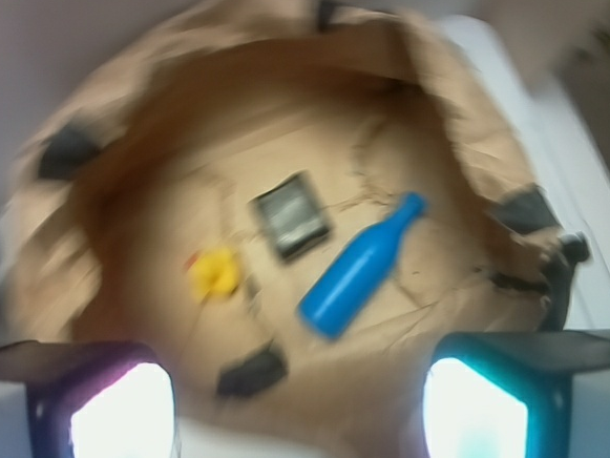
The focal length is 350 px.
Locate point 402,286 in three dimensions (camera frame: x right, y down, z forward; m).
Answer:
(0.068, 0.040, 0.241)

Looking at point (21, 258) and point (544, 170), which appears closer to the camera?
point (21, 258)

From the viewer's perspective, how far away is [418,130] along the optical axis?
0.26m

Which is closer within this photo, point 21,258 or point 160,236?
point 21,258

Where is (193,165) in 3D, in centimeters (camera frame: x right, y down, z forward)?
(-8.3, -4.7, 25.6)

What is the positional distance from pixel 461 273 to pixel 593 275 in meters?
0.10

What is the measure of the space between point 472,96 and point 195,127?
18.6 cm

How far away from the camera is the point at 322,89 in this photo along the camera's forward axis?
257mm

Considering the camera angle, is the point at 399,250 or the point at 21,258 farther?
the point at 399,250

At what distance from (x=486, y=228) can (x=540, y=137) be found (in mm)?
94

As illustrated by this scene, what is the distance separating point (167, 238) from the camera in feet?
0.81

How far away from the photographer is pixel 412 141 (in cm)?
25.5

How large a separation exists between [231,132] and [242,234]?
0.254 feet

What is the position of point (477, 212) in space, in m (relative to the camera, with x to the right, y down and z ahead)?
(0.115, -0.011, 0.233)

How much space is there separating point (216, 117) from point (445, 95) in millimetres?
165

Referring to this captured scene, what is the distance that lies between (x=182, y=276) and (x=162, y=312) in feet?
0.10

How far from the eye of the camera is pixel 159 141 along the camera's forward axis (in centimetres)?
24.9

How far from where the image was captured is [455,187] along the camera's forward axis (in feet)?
0.82

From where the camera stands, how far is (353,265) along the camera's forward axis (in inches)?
8.74

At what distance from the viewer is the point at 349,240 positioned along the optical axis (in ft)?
0.81

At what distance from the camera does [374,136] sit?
257 millimetres
